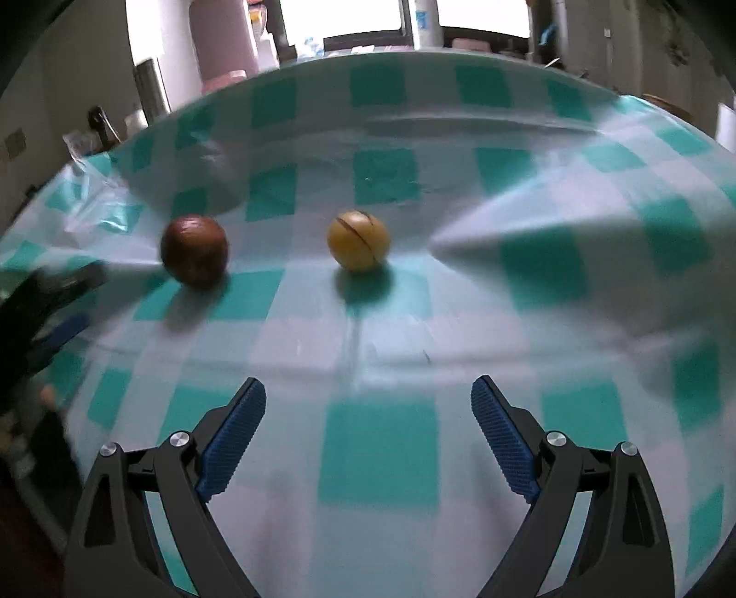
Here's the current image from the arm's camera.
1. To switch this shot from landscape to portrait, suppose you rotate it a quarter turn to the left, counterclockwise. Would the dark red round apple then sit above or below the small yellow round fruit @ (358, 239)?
below
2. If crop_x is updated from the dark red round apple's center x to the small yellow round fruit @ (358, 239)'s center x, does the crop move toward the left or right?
right
